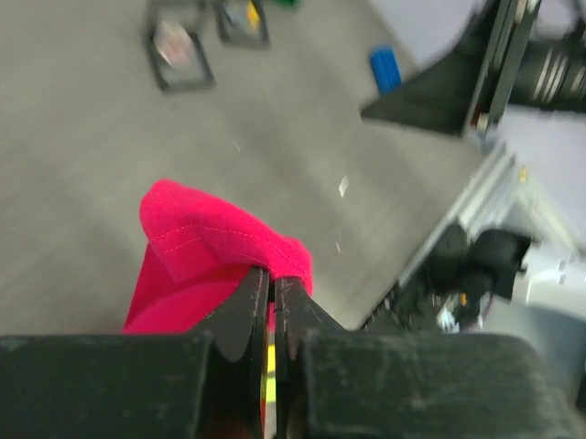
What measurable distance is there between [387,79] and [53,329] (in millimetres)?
573

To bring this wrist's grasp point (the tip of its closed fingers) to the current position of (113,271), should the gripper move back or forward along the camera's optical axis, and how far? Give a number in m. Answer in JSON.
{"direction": "forward", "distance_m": 0.273}

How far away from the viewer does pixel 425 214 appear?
637mm

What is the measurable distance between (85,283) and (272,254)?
0.347 meters

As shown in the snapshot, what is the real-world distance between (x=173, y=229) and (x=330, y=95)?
1.592ft

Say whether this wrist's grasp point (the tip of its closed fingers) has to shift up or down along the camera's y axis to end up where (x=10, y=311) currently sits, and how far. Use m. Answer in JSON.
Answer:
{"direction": "down", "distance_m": 0.072}

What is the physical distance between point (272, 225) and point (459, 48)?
0.306 meters

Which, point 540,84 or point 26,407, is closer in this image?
point 26,407

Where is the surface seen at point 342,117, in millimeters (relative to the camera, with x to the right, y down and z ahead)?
(75, -154, 602)

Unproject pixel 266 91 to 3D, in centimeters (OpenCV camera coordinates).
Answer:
(-3.7, -18.0, 55.3)

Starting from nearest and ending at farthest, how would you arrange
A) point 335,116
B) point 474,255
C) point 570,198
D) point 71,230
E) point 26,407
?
point 26,407 → point 71,230 → point 474,255 → point 335,116 → point 570,198

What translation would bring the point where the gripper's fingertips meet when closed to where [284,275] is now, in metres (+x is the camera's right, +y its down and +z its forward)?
(0.007, -0.001, -0.023)

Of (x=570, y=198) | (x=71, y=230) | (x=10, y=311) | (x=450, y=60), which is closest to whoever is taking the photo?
(x=450, y=60)

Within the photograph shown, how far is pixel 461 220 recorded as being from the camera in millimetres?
666

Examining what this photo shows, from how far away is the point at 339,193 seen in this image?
572 mm

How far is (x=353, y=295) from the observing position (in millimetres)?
550

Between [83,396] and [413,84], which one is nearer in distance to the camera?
[83,396]

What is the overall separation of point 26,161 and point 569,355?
0.889 m

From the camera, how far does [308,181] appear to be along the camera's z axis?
55.3 centimetres

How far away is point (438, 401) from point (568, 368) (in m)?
0.860

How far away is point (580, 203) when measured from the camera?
0.730 m

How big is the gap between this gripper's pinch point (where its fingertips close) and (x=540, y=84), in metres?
0.264

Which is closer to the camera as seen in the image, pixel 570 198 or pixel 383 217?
pixel 383 217

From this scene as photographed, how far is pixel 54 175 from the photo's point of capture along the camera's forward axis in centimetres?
41.4

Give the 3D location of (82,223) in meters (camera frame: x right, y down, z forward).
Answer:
(-0.228, 0.004, 0.418)

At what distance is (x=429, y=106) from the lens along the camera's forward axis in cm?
30.0

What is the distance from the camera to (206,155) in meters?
0.495
